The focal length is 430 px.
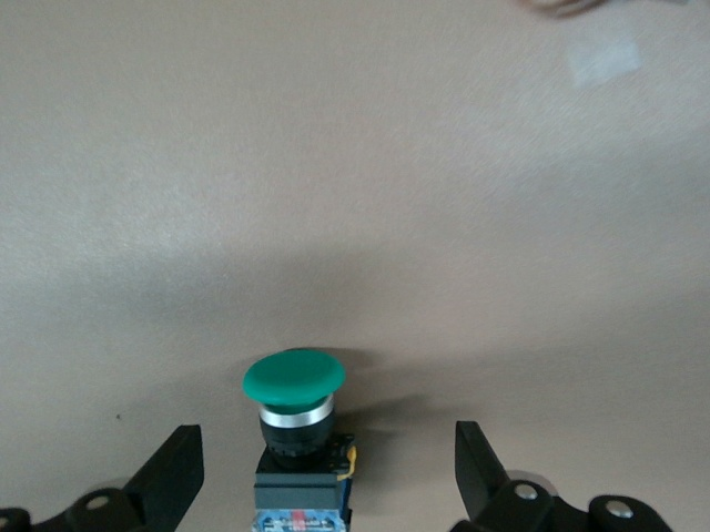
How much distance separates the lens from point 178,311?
0.185 metres

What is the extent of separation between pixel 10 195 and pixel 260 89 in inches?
4.63

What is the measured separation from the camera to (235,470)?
19.5 cm

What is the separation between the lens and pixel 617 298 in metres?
0.170

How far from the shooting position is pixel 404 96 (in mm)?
165

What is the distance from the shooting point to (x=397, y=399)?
18.4 centimetres

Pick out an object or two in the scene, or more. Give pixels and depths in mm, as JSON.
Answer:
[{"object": "green-capped button", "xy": [295, 427], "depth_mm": 160}]

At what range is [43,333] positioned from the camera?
190 millimetres

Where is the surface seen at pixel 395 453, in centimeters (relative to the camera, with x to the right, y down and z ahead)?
(1.6, 8.0, 18.8)

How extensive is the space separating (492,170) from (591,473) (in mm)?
135

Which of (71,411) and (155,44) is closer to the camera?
(155,44)

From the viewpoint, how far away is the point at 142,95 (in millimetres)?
172

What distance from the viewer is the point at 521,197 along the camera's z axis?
0.167 metres

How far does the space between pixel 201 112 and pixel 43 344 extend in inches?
4.95

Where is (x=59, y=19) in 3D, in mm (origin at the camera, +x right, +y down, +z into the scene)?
(-119, -100, 170)

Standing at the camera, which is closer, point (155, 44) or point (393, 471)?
point (155, 44)

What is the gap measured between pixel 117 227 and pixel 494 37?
6.66 inches

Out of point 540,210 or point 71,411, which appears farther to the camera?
point 71,411
